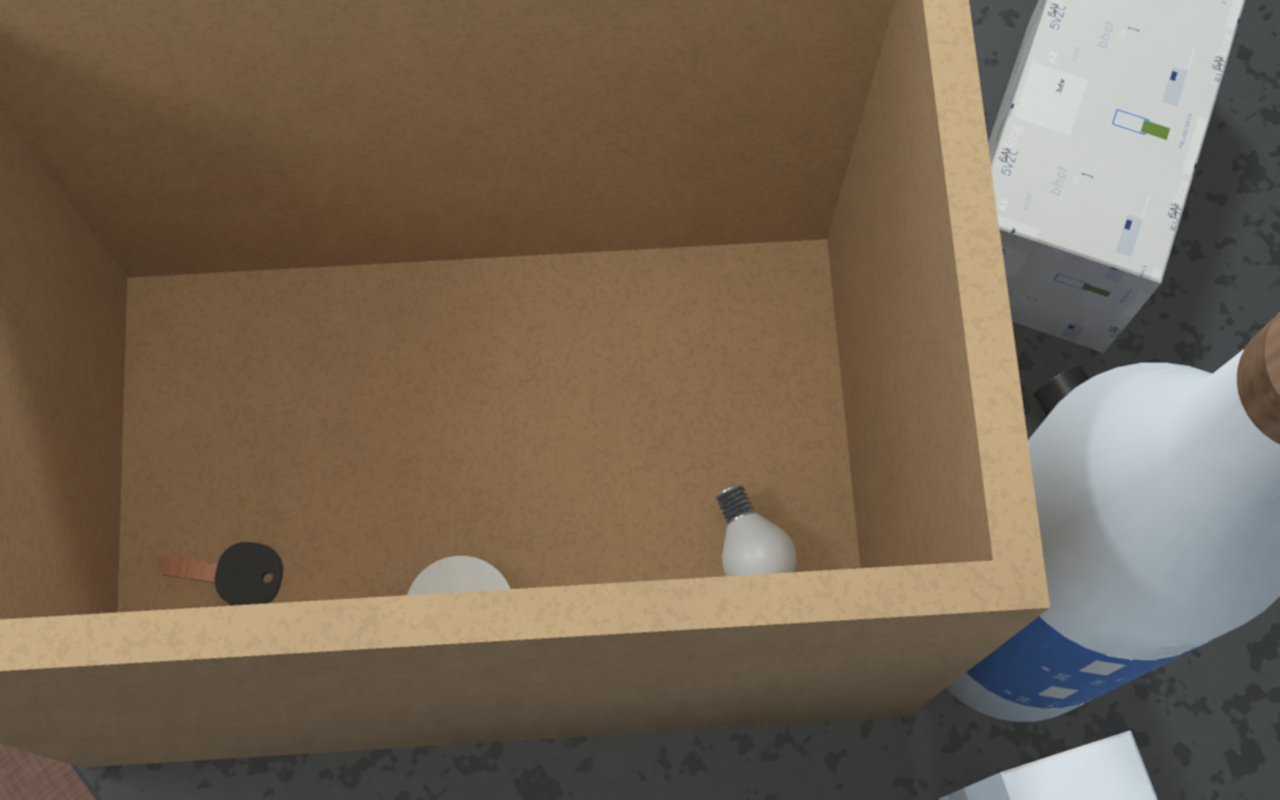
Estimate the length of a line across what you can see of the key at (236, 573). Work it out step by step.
Real size ~ 3.8 cm
Edges: (178, 577), (282, 571)
Size in the image = sqrt((282 - 178)**2 + (577 - 571)**2) = 104 px
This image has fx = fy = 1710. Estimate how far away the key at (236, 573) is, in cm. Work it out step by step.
Distance from the camera = focal length * real size / size in the image = 1710 * 3.8 / 104 = 62.5 cm
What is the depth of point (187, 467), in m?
0.647
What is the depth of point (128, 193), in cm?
59.6
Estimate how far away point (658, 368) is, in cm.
66.0
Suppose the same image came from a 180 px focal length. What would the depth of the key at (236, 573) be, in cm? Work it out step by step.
Distance from the camera = focal length * real size / size in the image = 180 * 3.8 / 104 = 6.6 cm
